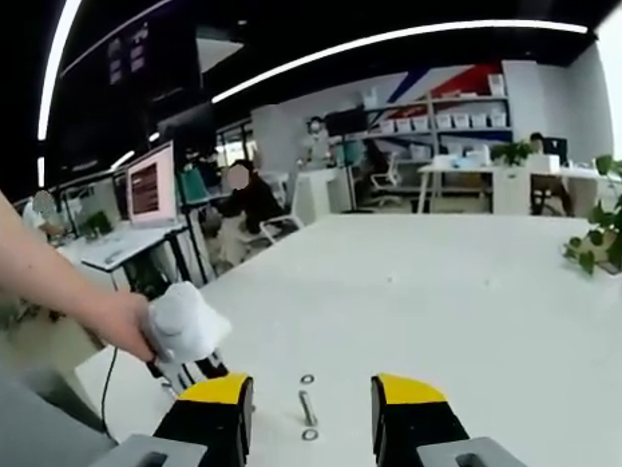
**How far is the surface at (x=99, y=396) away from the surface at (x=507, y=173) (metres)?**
About 3.108 m

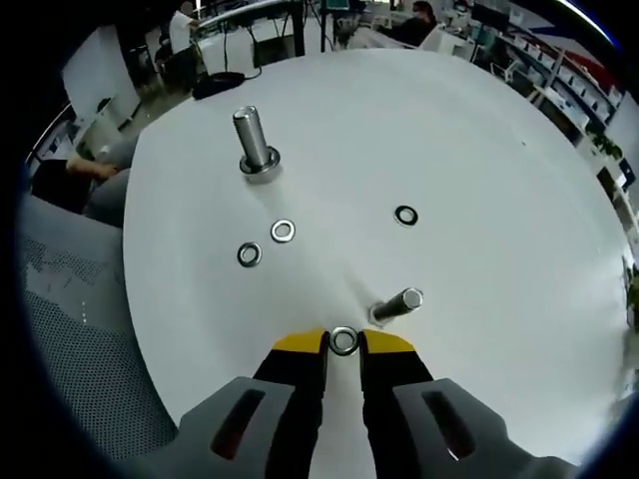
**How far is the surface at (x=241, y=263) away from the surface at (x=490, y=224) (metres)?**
About 0.218 m

